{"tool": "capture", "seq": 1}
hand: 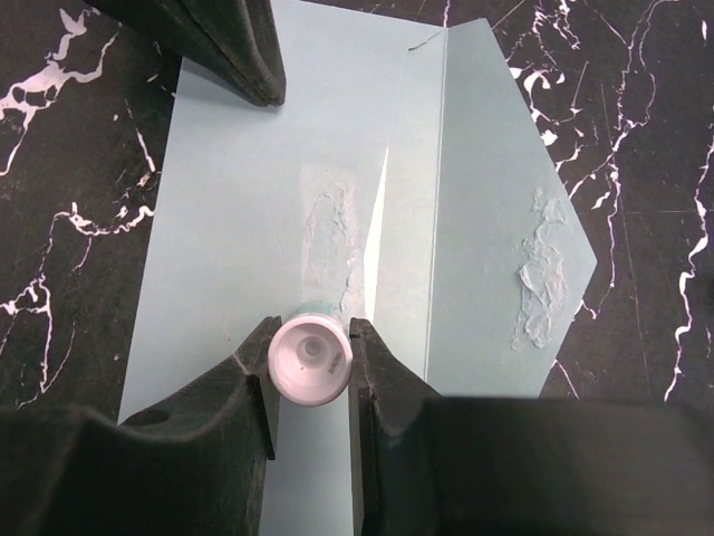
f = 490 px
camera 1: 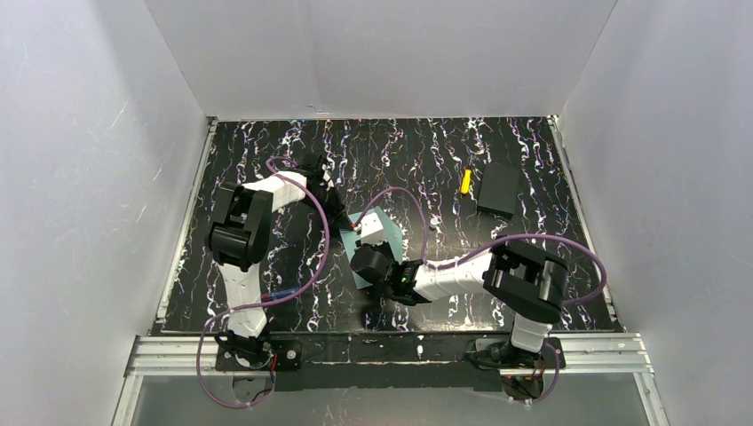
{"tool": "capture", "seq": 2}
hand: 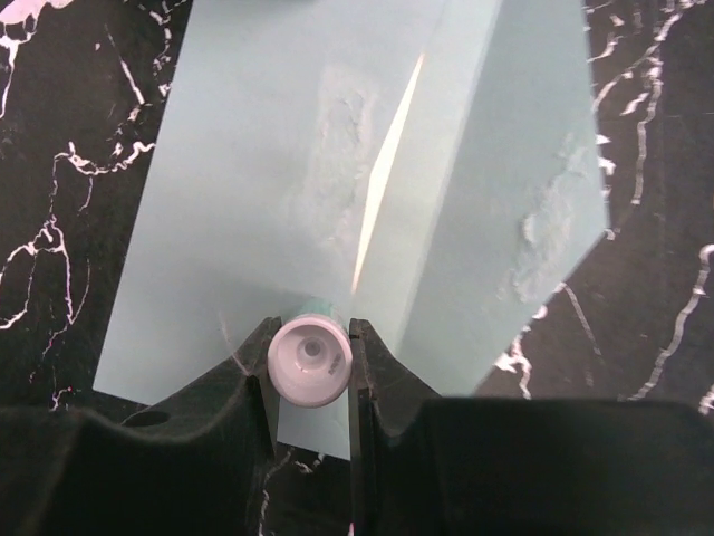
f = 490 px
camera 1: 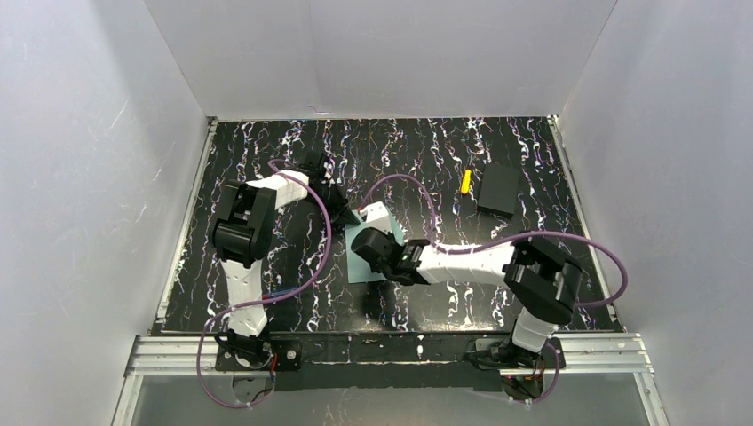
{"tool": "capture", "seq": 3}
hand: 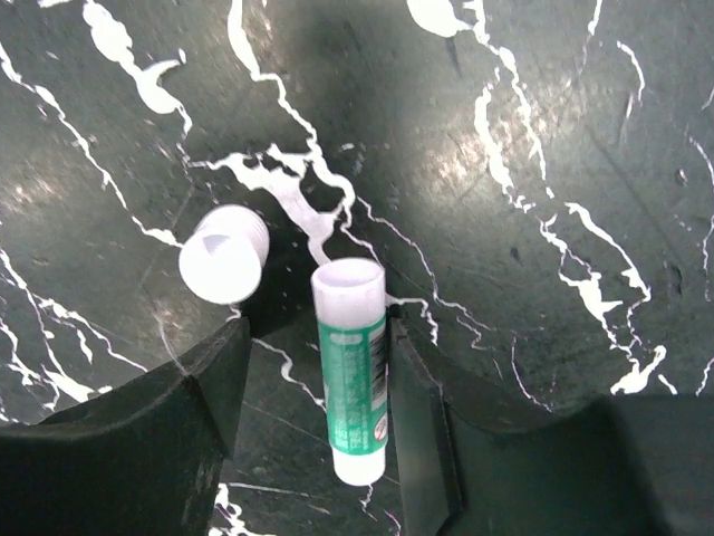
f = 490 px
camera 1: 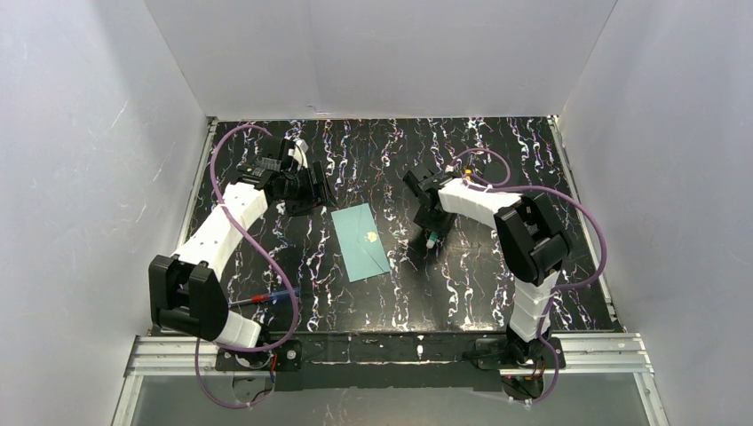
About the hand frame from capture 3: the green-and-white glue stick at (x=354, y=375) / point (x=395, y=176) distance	6 centimeters
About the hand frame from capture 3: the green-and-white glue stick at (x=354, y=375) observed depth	14 centimeters
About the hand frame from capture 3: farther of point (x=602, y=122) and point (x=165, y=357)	Point (x=165, y=357)
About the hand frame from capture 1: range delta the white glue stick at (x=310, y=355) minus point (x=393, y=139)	-8 centimeters
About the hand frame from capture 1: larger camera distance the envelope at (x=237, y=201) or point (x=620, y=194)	Point (x=620, y=194)
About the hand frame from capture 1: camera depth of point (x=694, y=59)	24 centimeters
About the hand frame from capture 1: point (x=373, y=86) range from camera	21 centimeters
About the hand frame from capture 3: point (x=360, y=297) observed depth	13 centimeters
